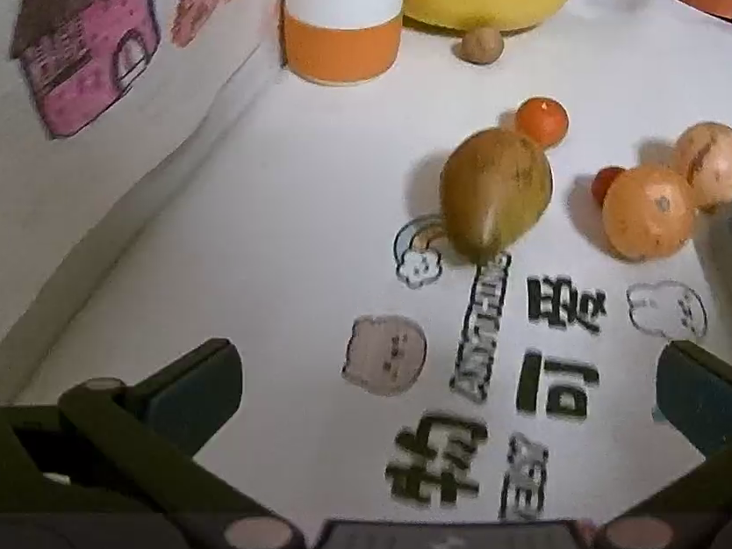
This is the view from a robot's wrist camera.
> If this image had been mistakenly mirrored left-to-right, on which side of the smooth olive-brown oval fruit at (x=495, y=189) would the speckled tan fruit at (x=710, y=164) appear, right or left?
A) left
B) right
A
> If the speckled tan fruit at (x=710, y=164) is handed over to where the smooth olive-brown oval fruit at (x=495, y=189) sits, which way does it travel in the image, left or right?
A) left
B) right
A
